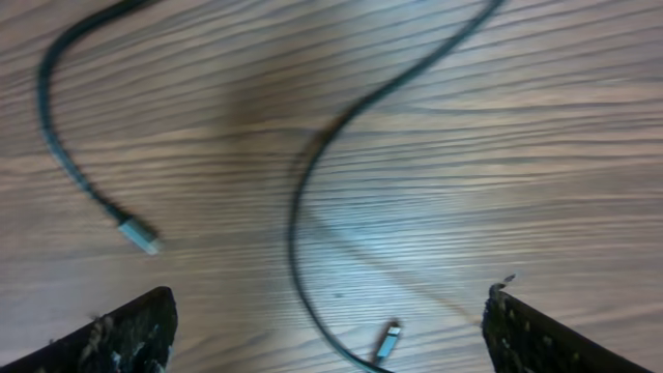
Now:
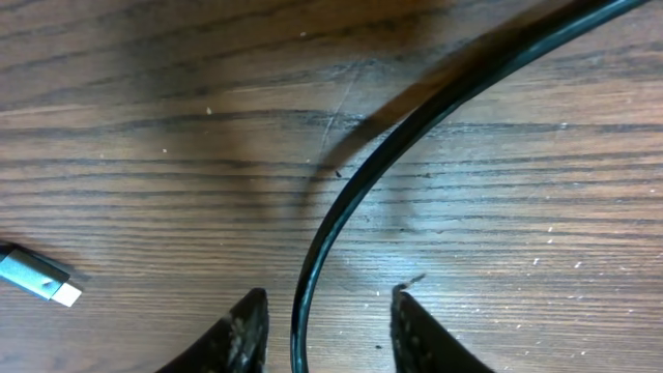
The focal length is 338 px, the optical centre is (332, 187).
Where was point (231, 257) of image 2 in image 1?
[255, 216]
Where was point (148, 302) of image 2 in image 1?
[194, 263]
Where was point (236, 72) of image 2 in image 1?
[273, 113]
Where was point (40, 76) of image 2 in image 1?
[195, 116]
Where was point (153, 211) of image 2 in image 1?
[221, 185]
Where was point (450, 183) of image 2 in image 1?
[358, 161]
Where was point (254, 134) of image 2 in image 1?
[276, 139]
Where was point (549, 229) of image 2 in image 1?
[406, 184]
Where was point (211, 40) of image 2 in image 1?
[266, 102]
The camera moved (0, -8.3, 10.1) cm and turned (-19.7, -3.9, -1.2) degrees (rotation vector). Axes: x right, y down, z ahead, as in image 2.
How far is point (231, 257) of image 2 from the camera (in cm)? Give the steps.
In image 1: (255, 216)
Lens distortion: small
With the camera's turn undone = (255, 216) rotated by (19.7, 3.9, 1.2) degrees = (278, 97)
Parallax in y = 97 - 257 = -160 px
Pixels from centre = 97 - 187 = -90 px
Depth = (focal length * move down - pixels from centre * move ahead) / parallax = (338 * (-8.3) - (-90) * 10.1) / (-160) = (-2805.4 - (-909)) / (-160) = -1896.4 / (-160) = 11.9 cm
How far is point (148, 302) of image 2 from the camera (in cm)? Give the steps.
In image 1: (194, 263)
Lens distortion: small
With the camera's turn undone = (194, 263) rotated by (19.7, 3.9, 1.2) degrees = (222, 142)
Parallax in y = 142 - 302 = -160 px
Pixels from centre = 142 - 187 = -45 px
Depth = (focal length * move down - pixels from centre * move ahead) / parallax = (338 * (-8.3) - (-45) * 10.1) / (-160) = (-2805.4 - (-454.5)) / (-160) = -2350.9 / (-160) = 14.7 cm
